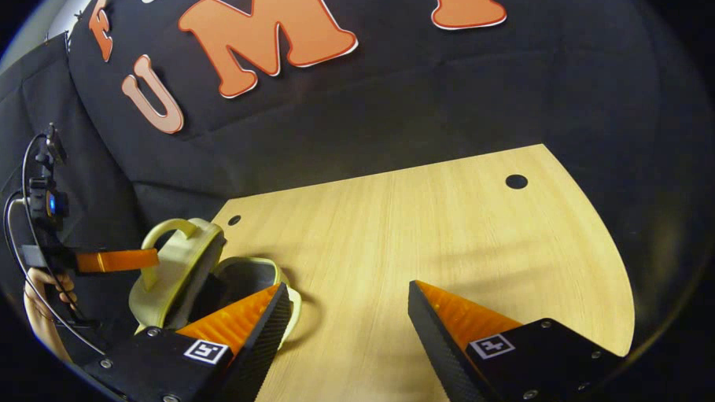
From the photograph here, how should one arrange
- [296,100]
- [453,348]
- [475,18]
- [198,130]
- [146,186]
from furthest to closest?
[146,186] > [198,130] > [296,100] > [475,18] > [453,348]

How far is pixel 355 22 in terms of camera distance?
14.92 inches

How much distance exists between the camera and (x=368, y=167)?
706 mm

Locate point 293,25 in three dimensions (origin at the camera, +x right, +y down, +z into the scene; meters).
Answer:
(-0.122, -0.394, 0.382)

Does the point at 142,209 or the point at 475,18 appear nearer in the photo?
the point at 475,18

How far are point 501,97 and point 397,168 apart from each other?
1.177 ft

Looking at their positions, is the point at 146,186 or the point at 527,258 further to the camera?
the point at 146,186

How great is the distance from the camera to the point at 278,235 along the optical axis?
0.635 m

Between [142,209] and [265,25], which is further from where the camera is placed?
[142,209]

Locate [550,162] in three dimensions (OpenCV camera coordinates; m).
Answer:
(0.494, -0.096, 0.505)

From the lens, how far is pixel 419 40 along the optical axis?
0.403 m

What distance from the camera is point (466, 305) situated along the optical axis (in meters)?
0.114

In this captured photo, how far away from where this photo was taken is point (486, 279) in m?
0.361

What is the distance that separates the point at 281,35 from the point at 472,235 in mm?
589

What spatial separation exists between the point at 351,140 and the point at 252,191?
43.1cm

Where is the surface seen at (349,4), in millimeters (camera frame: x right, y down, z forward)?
(-6, -419, 345)

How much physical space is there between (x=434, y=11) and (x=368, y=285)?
23.71 inches

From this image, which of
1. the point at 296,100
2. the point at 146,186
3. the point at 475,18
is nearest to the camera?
the point at 475,18

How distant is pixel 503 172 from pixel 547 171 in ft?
0.402

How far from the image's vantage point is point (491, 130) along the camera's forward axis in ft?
1.856

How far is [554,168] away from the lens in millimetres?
486

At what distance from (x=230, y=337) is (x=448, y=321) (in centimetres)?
9.8

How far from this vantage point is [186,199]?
843 millimetres
